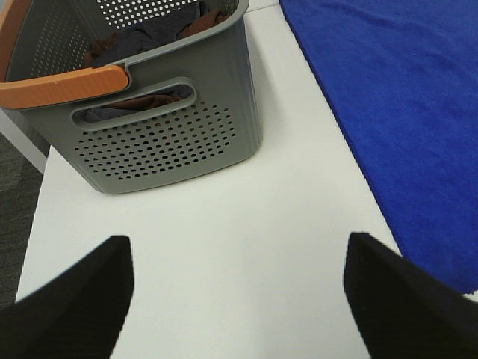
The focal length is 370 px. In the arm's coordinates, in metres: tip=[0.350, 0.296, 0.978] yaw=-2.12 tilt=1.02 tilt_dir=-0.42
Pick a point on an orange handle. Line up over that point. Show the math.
Orange handle: pixel (68, 83)
Where the gripper would land: below the picture
Gap right in the picture ~ -0.158 m
Gap up in the picture ~ 0.195 m
Picture right, in the arm's axes = (cos(yaw), sin(yaw)) = (cos(-2.12), sin(-2.12)) = (-0.522, -0.853)
Picture up, in the arm's axes = (-sin(yaw), cos(yaw)) = (0.853, -0.522)
Move = gap right * picture right + gap up * picture up = -0.158 * (-0.522, -0.853) + 0.195 * (0.853, -0.522) = (0.249, 0.033) m
New position = tip + move = (0.350, 0.296) + (0.249, 0.033) = (0.599, 0.329) m
Length of the move = sqrt(0.249**2 + 0.033**2) = 0.251 m
Already lined up (within 0.02 m)? 0.251 >= 0.02, so no
